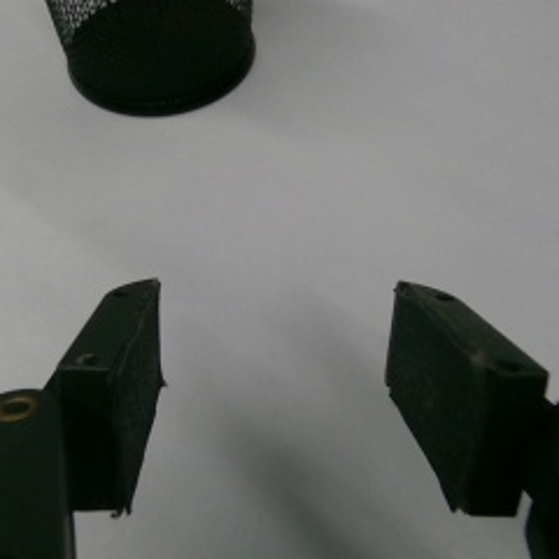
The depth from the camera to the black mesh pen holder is 18.7cm.
